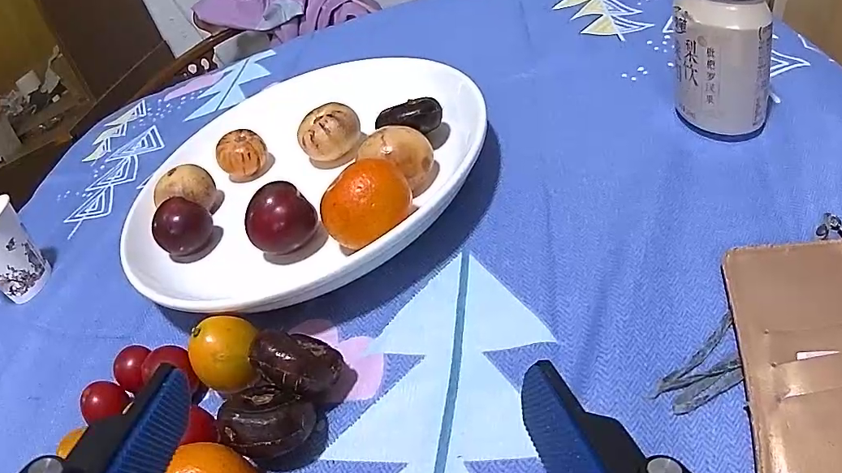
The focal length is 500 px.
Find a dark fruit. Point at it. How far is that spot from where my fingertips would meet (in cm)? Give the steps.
Where the fingertips would meet: pixel (362, 374), depth ≈ 12.9 cm
Dark fruit: pixel (280, 215), depth ≈ 26.2 cm
Forward = object depth - fingertip depth = 26.2 - 12.9 = 13.3 cm
Right of the fingertips ≈ -4.2 cm
Down from the fingertips ≈ -4.8 cm
Distance = sqrt(forward^2 + right^2 + down^2) = sqrt(13.3^2 + (-4.2)^2 + (-4.8)^2) = 14.8 cm
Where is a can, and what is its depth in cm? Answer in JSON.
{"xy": [722, 14], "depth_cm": 19.3}
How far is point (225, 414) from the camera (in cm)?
18.6
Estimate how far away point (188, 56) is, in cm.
113.7
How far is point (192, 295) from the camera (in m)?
0.279
